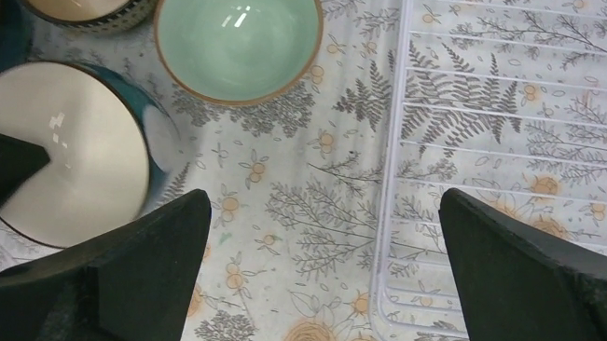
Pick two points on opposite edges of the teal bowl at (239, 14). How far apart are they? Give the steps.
Physical span ~ 12.0 cm
Edges: (155, 27), (322, 27)
Apparent span = 322 - 155 = 167 px
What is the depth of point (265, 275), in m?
0.319
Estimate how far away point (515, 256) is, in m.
0.091
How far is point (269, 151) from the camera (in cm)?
33.5
